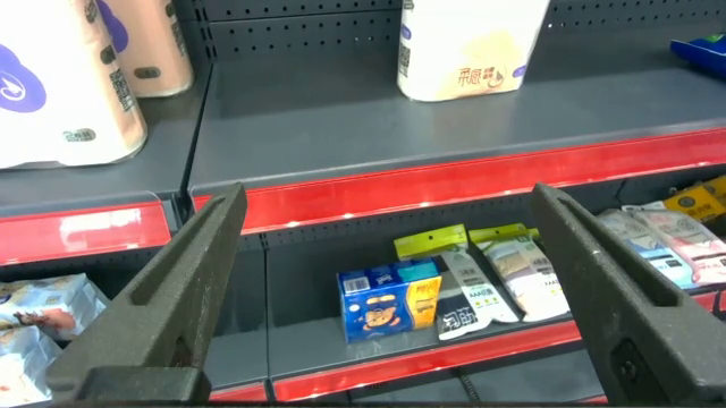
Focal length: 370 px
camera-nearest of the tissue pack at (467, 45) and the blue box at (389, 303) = the tissue pack
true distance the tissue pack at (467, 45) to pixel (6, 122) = 17.8 inches
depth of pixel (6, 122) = 12.8 inches
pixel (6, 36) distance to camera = 11.3 inches
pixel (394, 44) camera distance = 22.7 inches
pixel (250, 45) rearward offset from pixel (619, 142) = 6.3 inches
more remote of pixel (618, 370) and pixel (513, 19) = pixel (513, 19)
